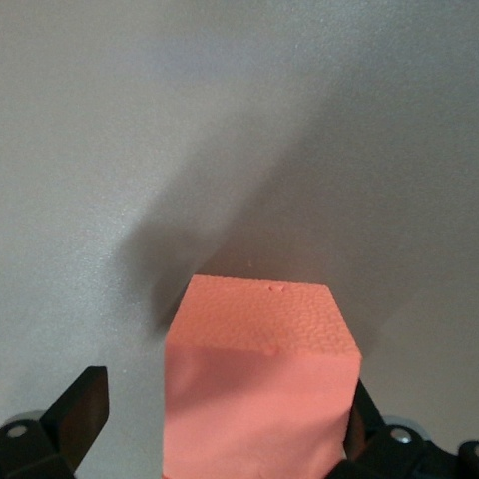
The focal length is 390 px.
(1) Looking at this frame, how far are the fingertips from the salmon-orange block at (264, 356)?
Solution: approx 5.9 cm
